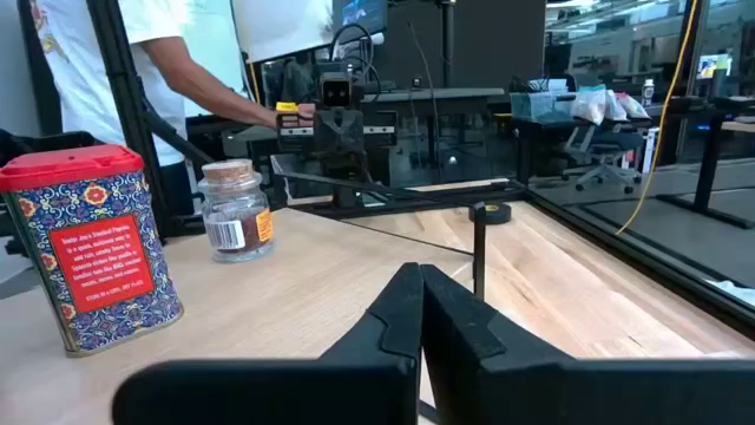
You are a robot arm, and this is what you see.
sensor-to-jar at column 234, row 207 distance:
0.529 meters
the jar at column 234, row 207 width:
0.092 meters
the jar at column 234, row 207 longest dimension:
0.153 meters
